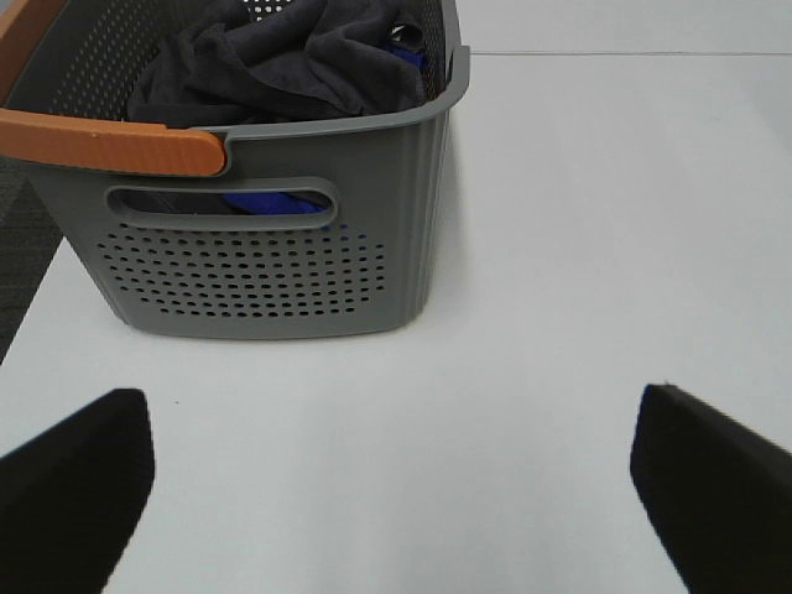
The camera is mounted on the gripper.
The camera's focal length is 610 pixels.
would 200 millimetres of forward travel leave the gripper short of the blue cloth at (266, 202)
Yes
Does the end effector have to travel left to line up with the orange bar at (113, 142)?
Yes
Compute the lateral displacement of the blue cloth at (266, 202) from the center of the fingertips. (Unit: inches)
3.4 inches left
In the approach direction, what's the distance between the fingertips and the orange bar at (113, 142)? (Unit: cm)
18.9 centimetres
